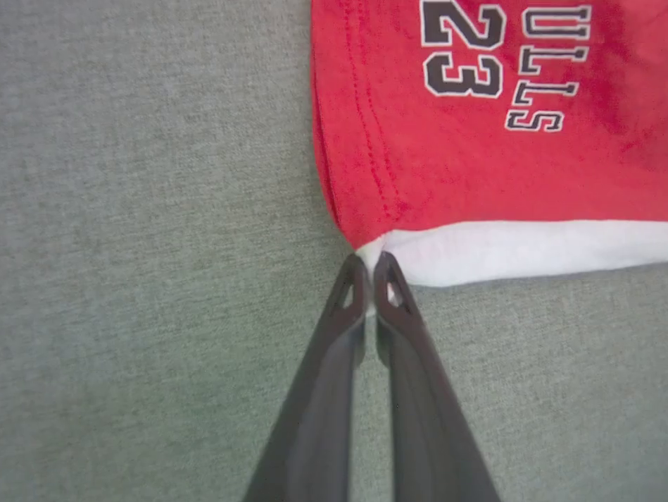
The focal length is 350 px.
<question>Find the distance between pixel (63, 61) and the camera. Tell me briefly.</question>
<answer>Maybe 115 mm.</answer>
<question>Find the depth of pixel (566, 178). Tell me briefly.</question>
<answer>Depth: 128 mm.</answer>
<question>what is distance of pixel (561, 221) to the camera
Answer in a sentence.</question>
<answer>It's 127 mm away.</answer>
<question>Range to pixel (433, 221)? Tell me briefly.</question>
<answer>Roughly 120 mm.</answer>
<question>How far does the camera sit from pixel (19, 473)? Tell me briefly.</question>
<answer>Depth: 114 mm.</answer>
